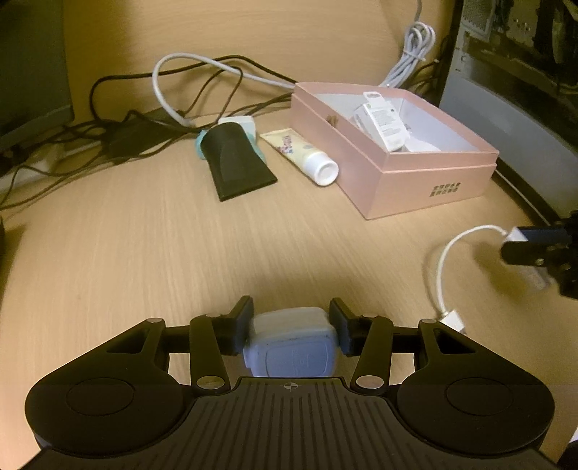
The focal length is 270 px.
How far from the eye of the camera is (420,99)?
0.340 metres

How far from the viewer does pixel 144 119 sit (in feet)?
0.936

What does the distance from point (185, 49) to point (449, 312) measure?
1.412 ft

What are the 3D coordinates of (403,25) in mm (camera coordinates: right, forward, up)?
(204, 337, 379)

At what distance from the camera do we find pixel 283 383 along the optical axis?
63mm

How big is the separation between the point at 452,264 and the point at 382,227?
74mm

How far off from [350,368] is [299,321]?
0.175 feet

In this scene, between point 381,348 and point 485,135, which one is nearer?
point 381,348

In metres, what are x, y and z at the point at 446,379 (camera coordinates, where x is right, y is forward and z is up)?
(0.041, 0.055, -0.038)

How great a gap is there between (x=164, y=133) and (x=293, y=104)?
17.3cm

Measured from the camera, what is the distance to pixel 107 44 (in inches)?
9.06

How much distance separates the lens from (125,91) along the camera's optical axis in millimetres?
294

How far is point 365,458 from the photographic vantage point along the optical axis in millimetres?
37

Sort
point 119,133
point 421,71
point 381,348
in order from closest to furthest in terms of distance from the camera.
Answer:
1. point 381,348
2. point 119,133
3. point 421,71

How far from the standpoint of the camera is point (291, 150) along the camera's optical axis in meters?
0.277

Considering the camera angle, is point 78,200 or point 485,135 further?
point 485,135

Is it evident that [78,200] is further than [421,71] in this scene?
No

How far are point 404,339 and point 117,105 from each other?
1.430ft

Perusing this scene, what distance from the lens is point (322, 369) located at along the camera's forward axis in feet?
0.364

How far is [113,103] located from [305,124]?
0.942 ft

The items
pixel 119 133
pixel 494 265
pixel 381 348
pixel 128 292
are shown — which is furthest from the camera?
pixel 119 133

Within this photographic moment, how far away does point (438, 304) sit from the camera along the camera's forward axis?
0.180 m

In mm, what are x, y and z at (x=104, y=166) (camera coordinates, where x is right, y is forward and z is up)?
(-234, 274, 90)
